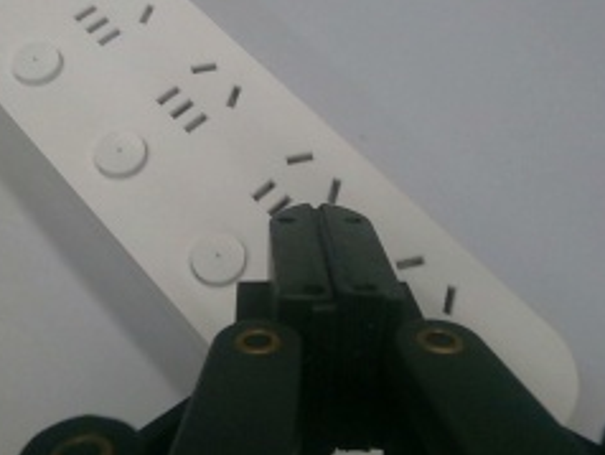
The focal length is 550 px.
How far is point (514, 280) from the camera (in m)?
0.180
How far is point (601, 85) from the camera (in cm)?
20.5
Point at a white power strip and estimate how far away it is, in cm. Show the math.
Location: (179, 138)
Endpoints: (184, 311), (339, 139)
Size in pixels = √((339 - 184)² + (311 - 139)²) = 232 px
Actual size ≈ 6.6 cm
Distance = focal length × actual size / size in pixels = 550 × 6.6 / 232 = 15.6 cm
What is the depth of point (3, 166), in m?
0.188
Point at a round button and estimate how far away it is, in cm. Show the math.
Location: (217, 252)
Endpoints: (191, 260), (245, 260)
Size in pixels = 245 - 191 = 54 px
Actual size ≈ 1.4 cm
Distance = focal length × actual size / size in pixels = 550 × 1.4 / 54 = 14.3 cm
